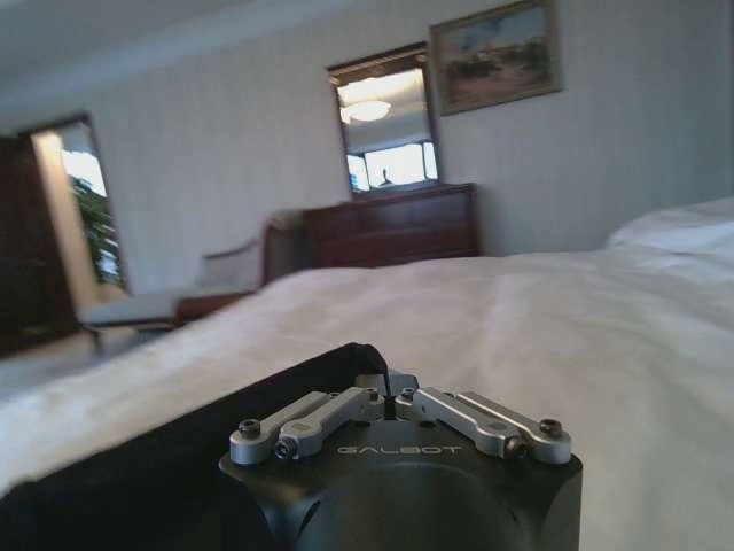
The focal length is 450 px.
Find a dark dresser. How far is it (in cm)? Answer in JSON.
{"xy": [396, 229], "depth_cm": 289.0}
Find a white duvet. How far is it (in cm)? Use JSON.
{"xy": [610, 341], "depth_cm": 48.4}
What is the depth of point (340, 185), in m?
3.42
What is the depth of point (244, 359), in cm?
62.1
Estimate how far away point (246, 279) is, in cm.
319.7
